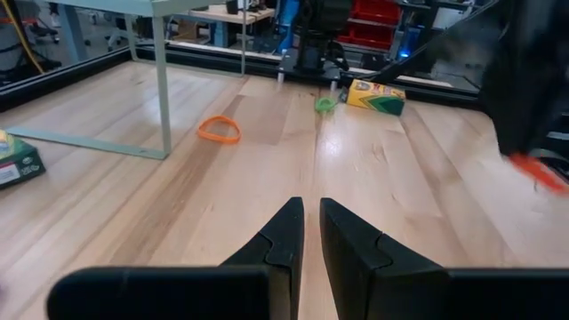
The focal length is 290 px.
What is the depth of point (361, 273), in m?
0.063
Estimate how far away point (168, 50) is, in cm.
60.5
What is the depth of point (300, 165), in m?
0.331
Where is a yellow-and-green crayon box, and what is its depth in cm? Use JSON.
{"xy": [372, 96], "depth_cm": 50.0}
